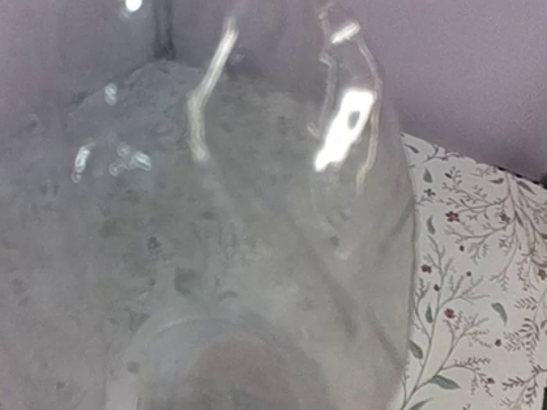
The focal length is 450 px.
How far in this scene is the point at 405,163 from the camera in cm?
56.8

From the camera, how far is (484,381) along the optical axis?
34.5cm

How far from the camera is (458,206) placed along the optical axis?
1.701 ft

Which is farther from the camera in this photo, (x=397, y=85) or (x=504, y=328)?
(x=397, y=85)

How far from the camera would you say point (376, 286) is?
40.9cm

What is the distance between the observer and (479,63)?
1.874 feet

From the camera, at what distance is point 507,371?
35.3 cm

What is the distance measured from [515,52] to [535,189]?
0.192 m

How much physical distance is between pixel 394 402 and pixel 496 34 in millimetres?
488

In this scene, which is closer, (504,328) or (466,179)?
(504,328)

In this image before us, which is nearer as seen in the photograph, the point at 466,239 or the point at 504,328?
the point at 504,328

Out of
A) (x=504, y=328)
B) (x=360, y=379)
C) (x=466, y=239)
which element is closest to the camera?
(x=360, y=379)

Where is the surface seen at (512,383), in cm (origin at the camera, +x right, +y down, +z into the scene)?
(21.8, 16.1, 34.3)

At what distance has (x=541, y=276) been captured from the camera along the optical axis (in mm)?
441

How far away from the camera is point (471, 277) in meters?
0.436

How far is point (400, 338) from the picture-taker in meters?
0.382

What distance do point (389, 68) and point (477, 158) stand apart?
0.202 m

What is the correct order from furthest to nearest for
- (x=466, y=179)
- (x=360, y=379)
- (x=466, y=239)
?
(x=466, y=179), (x=466, y=239), (x=360, y=379)

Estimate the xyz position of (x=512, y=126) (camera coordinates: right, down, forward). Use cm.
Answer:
(36.8, -11.3, 60.9)

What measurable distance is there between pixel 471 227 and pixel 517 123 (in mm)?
231

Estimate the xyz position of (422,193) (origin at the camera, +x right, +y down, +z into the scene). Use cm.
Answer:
(18.4, -1.2, 53.1)

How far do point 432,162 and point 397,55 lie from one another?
16.7 centimetres

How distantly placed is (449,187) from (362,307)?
24.9 centimetres
